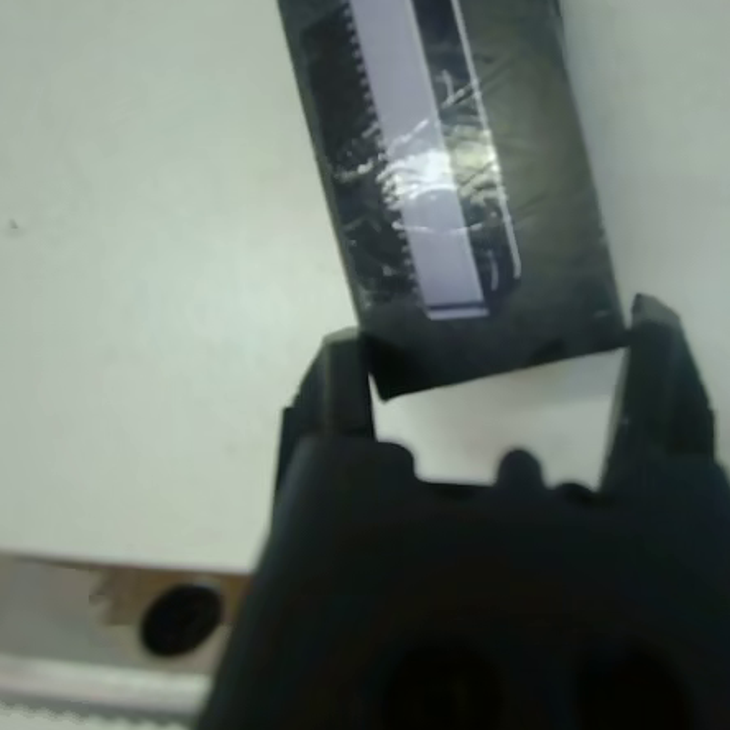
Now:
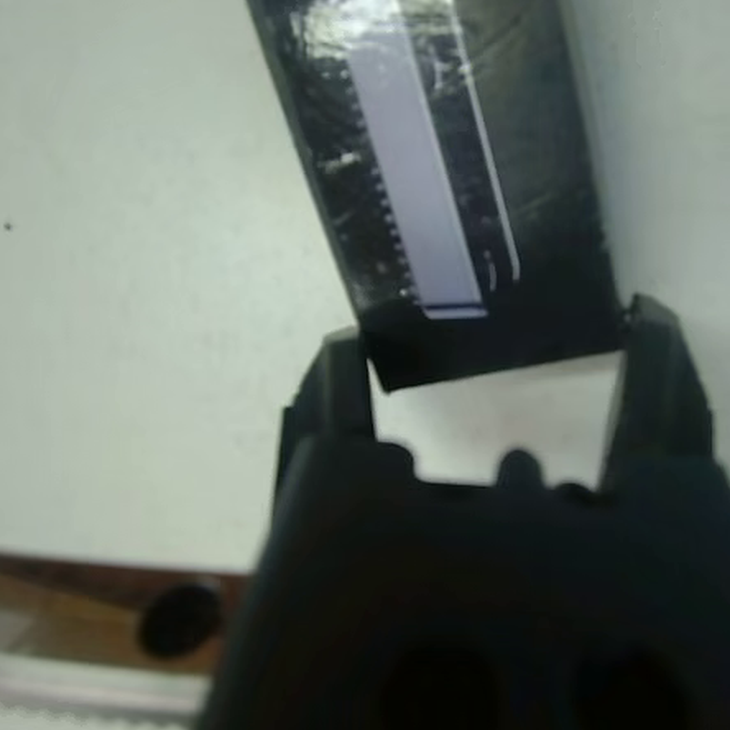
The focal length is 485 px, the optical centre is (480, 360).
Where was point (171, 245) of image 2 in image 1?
[181, 259]
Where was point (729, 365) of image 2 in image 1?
hidden
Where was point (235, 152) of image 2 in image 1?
[254, 176]
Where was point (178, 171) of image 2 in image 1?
[195, 191]
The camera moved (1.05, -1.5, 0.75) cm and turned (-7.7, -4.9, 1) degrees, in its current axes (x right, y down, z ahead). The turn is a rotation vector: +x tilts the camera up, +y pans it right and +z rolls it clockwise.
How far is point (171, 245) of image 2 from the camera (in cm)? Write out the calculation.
Match in image 1: (181, 259)
Lens distortion: small
Without the rotation = (181, 259) rotated by (7.7, 4.9, -1) degrees = (224, 200)
Shift in x = 224 - 171 = 53 px
Pixels from centre = 224 - 480 = -256 px
Depth = (focal length · move right - pixels from centre · move ahead) / shift = (485 · 1.05 - (-256) · 0.75) / 53 = (509.25 - (-192)) / 53 = 701.25 / 53 = 13.2 cm
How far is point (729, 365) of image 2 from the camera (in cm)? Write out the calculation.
Match in image 1: hidden, so can't triangulate
Depth ≈ 11.3 cm
